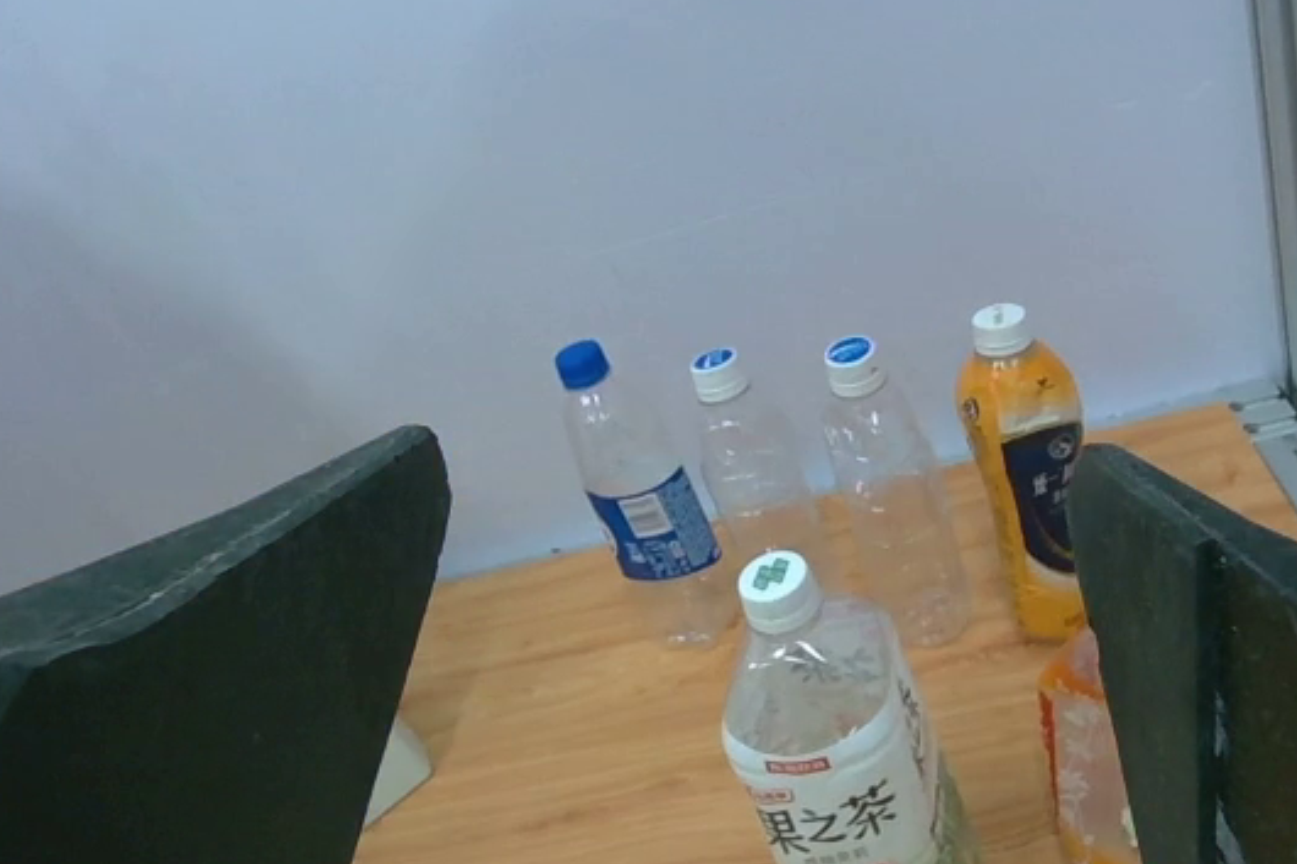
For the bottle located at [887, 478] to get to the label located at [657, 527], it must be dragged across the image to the left.
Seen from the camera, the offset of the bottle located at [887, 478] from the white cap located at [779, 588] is 59 millimetres to the right, 14 millimetres up and 200 millimetres forward.
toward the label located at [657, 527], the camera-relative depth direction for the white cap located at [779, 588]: farther
